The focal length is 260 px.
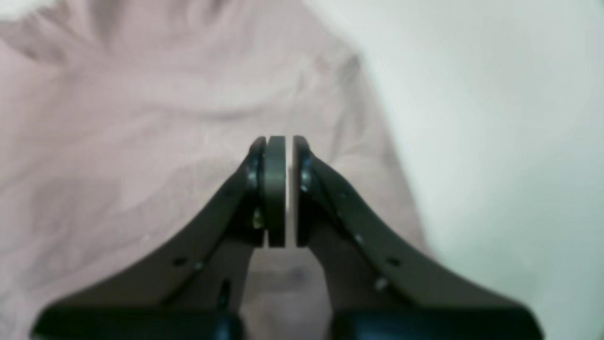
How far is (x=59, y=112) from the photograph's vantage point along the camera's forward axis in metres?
0.155

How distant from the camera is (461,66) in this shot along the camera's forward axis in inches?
6.72

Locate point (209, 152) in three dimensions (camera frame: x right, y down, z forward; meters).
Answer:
(-0.057, -0.011, 0.158)

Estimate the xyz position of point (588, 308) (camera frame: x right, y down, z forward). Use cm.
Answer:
(18.7, 9.0, 16.4)

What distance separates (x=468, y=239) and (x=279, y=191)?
13.6 cm

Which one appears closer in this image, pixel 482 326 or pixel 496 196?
pixel 482 326

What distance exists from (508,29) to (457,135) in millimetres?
86

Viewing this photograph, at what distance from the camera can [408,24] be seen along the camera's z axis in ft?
0.562

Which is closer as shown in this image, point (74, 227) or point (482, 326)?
point (482, 326)

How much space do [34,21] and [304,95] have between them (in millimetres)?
174

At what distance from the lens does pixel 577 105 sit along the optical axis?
0.570 feet

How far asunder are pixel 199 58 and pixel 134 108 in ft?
0.164

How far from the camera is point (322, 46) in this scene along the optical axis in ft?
0.544

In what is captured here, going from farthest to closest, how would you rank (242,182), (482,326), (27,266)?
(27,266), (242,182), (482,326)

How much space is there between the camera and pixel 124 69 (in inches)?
6.28

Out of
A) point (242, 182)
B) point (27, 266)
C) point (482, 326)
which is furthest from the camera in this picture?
point (27, 266)

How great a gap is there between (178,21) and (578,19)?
278 mm

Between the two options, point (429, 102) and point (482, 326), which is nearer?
point (482, 326)

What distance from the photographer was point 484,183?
0.164 metres

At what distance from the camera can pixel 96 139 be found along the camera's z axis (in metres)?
0.155

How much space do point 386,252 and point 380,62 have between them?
14.3 centimetres

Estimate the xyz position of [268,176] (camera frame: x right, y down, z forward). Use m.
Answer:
(-0.012, 0.002, 0.092)

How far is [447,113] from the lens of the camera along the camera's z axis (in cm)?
16.7
